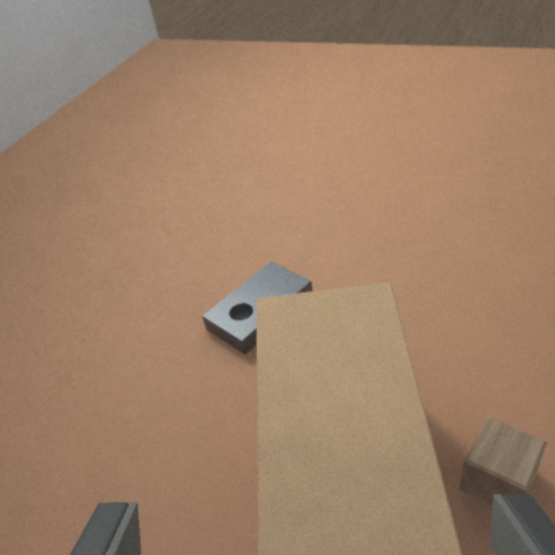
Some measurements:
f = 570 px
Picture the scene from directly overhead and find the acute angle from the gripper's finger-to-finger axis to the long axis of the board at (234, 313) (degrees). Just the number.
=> 47
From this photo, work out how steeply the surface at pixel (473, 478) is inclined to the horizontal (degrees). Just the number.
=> 90
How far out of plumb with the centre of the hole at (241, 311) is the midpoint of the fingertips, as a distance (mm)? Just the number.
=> 215
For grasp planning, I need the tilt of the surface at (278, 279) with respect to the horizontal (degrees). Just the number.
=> 0
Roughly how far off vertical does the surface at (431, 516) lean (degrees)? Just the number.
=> 90
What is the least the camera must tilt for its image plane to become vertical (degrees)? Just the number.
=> 41
